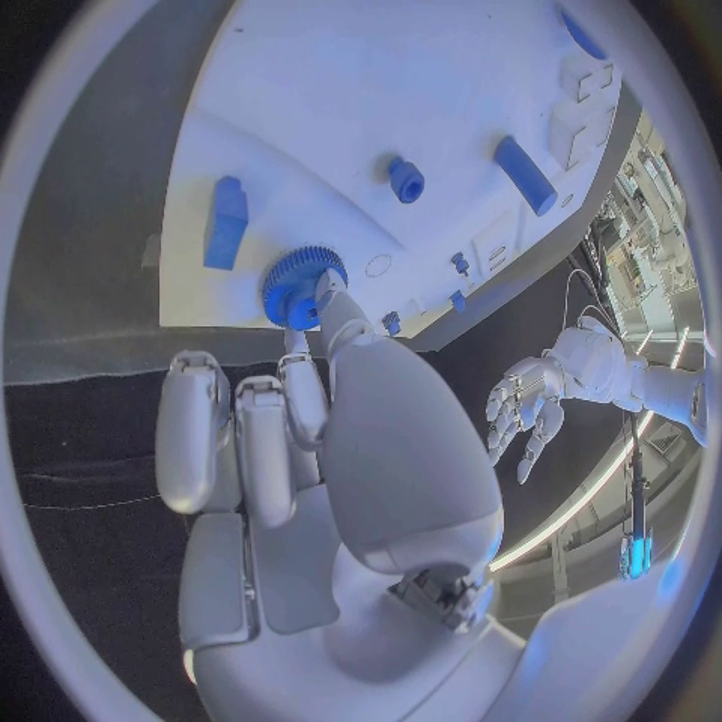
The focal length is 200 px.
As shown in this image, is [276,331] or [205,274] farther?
[276,331]

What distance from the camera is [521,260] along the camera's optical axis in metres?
0.29

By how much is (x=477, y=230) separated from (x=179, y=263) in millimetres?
239

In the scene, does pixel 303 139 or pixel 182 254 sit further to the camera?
pixel 182 254

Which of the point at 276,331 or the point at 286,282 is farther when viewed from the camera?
the point at 276,331

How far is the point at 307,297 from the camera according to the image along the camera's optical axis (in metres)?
0.12

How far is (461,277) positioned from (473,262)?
0.092 ft

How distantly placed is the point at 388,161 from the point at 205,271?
106 mm

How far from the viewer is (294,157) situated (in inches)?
2.30

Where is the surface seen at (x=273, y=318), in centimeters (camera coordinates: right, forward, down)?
(-5.6, 13.1, -2.4)

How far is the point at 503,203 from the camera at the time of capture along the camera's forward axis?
0.14 metres

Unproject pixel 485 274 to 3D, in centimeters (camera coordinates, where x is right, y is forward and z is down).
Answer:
(19.0, 24.9, -10.1)

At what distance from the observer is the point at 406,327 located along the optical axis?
33.7cm

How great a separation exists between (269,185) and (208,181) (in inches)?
1.07

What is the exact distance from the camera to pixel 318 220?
101mm

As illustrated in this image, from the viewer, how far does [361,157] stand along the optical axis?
6.8 cm

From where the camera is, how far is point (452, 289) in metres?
0.27

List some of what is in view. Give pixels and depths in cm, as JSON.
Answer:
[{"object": "gear", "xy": [306, 288], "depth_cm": 12.1}]
